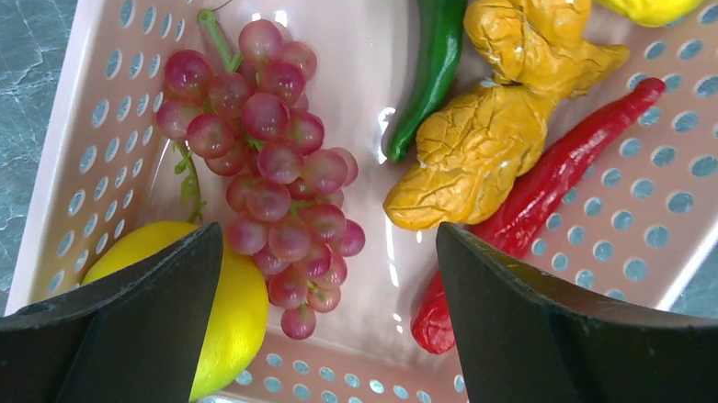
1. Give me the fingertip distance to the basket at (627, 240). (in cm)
12.1 cm.
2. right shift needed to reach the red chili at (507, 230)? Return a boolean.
True
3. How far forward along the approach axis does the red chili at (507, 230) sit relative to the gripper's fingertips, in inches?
1.0 in.
